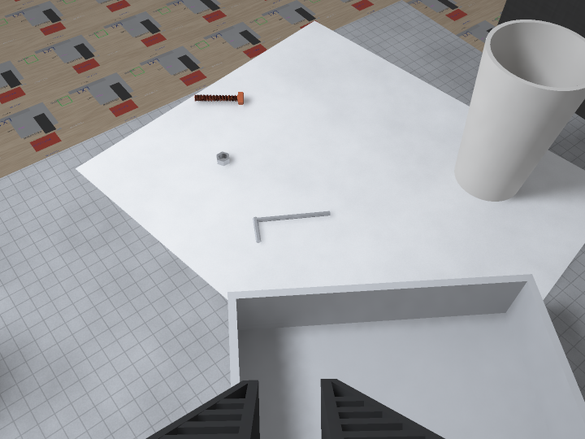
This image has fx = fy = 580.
Question: which one is more distant the spot at pixel <217, 39> or the cup at <518, 106>
a: the spot at pixel <217, 39> b: the cup at <518, 106>
Answer: a

Question: Checking: how far is the nut at <223, 156> from my camera right now?
a: 453 mm b: 221 mm
Answer: a

Question: For the log: distance between the cup at <518, 106> and the hex key at <282, 218>?
a: 356 mm b: 83 mm c: 40 mm d: 172 mm
Answer: d

Question: What distance is the bolt at <221, 97> from the camera at?
a: 945 mm b: 489 mm c: 3536 mm d: 1828 mm
Answer: b

Question: is the spot at pixel <33, 149> nearer to camera compared to the spot at pixel <327, 254>
a: Yes b: No
Answer: b

Question: How far away does the spot at pixel <99, 261> sit from the point where this was shot?
a: 720 mm b: 1321 mm c: 392 mm
Answer: c

Question: Tell me how far it is between the bolt at <221, 97> and the spot at pixel <474, 90>.
a: 139 mm b: 206 mm c: 306 mm
Answer: b

